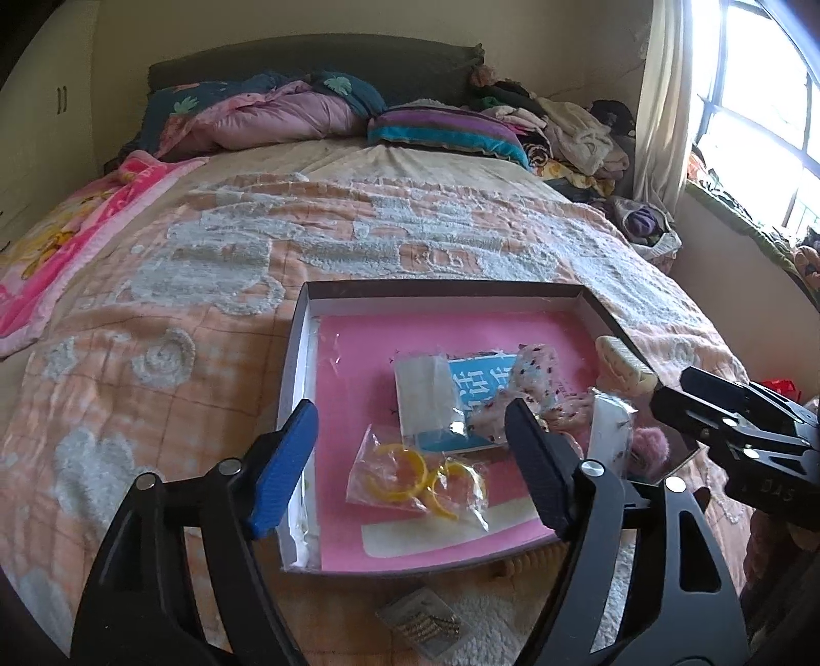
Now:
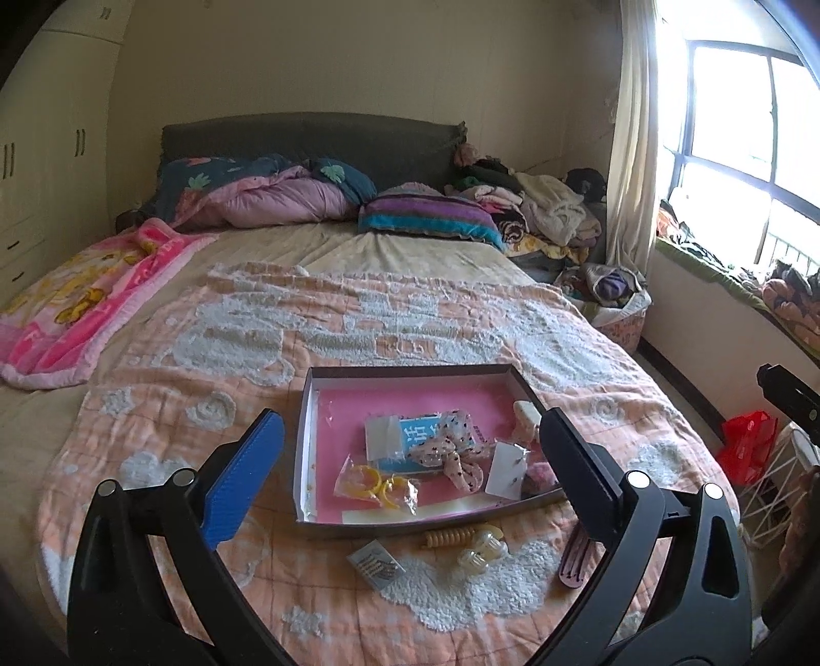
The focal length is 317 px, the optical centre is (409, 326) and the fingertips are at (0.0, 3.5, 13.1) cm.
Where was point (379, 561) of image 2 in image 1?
[432, 619]
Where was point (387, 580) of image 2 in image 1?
[446, 643]
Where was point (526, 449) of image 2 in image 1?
[632, 407]
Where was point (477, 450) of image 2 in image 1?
[568, 410]
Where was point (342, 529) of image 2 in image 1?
[368, 576]
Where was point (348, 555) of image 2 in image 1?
[379, 608]
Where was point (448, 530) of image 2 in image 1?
[538, 550]
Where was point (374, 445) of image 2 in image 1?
[413, 408]
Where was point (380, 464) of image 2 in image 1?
[423, 441]
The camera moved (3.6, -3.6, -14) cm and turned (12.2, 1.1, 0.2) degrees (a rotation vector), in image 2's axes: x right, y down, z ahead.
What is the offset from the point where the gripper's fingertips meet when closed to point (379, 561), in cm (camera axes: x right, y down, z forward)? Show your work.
Match in image 1: (432, 619)
Lens distortion: too large to triangulate
Depth by eye ≈ 20.9 cm
Right of the camera ≈ -2.5 cm
Down from the camera ≈ 19.6 cm
From the fingertips = (right, down, depth) − fingertips = (-2.5, 19.6, 20.9) − (0.0, 3.5, 13.1) = (-2.5, 16.1, 7.8) cm
Is that point where the fingertips would close? no
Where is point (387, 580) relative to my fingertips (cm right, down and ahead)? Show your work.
Match in image 1: (446, 643)
Lens distortion: too large to triangulate
Depth by eye ≈ 19.9 cm
Right of the camera ≈ -1.8 cm
Down from the camera ≈ 21.1 cm
From the fingertips = (right, down, depth) − fingertips = (-1.8, 21.1, 19.9) − (0.0, 3.5, 13.1) = (-1.8, 17.6, 6.8) cm
Is that point where the fingertips would close? no
